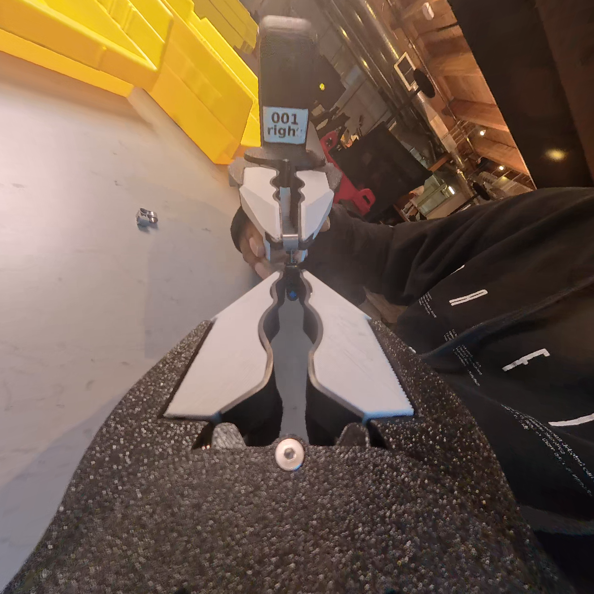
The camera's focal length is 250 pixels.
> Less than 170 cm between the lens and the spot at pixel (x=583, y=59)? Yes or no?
no
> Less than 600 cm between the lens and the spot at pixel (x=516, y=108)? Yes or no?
yes
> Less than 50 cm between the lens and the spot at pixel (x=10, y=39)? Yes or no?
yes
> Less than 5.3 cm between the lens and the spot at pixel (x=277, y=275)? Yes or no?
no
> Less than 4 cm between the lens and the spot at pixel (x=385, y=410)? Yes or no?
no
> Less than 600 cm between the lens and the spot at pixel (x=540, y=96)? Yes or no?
yes
